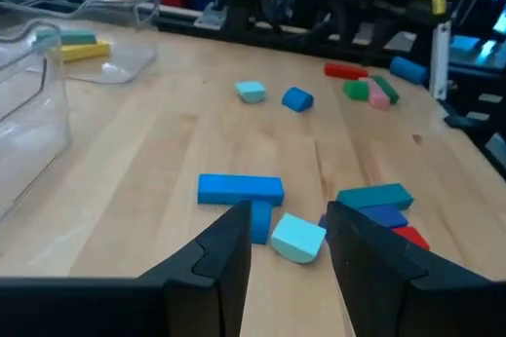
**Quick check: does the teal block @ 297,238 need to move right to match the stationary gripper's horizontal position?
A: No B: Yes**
A

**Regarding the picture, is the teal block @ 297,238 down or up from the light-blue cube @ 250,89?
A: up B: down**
B

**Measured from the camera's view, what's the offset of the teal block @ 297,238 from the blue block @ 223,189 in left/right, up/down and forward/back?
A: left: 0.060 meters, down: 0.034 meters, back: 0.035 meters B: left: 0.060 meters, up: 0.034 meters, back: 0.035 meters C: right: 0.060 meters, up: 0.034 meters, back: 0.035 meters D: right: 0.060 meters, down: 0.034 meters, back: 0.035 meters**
D

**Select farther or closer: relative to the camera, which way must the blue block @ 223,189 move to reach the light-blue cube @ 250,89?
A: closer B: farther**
B

